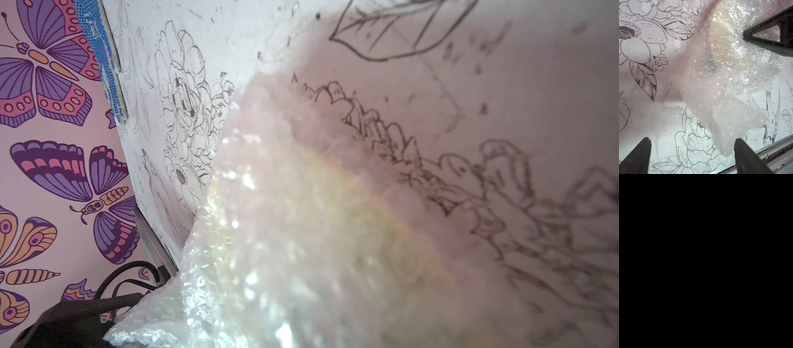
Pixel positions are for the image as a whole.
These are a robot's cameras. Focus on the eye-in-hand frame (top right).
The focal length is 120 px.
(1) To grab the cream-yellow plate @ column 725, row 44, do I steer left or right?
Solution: Right
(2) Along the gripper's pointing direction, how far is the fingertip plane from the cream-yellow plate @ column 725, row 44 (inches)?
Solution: 5.0 inches
